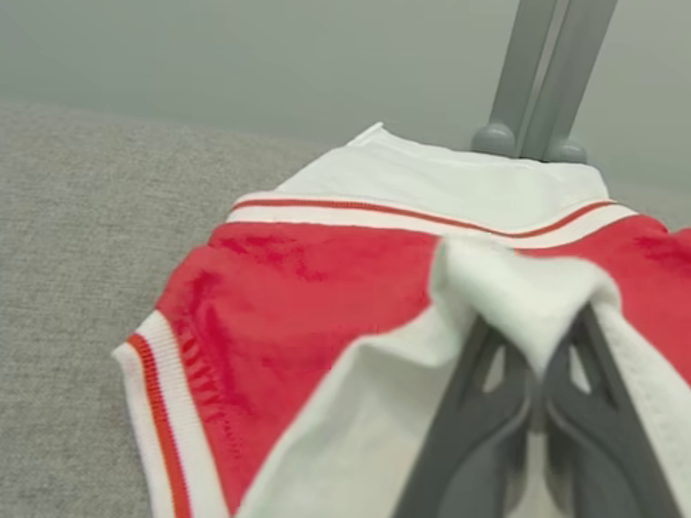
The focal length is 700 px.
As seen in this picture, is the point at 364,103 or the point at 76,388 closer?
the point at 76,388

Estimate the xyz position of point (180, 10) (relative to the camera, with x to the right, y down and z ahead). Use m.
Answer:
(-0.123, -0.192, 0.579)

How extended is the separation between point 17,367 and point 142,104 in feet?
1.53

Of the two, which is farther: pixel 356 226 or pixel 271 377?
pixel 356 226

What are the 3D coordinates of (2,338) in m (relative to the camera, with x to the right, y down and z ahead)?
(-0.087, 0.021, 0.204)

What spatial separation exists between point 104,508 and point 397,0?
1.586 ft

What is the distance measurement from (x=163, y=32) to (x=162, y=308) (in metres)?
0.44

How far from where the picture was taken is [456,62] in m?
0.59

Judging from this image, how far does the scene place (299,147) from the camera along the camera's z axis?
1.051 ft

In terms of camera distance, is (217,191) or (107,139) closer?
(217,191)

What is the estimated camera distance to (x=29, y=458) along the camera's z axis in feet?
0.58

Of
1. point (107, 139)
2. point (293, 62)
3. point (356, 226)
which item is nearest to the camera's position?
point (356, 226)

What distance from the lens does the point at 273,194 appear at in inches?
10.36

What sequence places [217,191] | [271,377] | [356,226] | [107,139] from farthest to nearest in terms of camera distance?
1. [107,139]
2. [217,191]
3. [356,226]
4. [271,377]

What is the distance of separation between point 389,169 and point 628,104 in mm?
395

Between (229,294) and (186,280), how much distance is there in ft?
0.04

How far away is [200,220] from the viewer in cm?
25.3

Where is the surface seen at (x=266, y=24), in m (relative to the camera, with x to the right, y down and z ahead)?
(-0.059, -0.186, 0.581)

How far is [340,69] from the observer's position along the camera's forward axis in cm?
60.1

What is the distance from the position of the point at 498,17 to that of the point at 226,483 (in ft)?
1.62

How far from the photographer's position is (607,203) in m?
0.28

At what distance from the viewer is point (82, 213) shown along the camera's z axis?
251mm

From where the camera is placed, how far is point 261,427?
18.0 cm
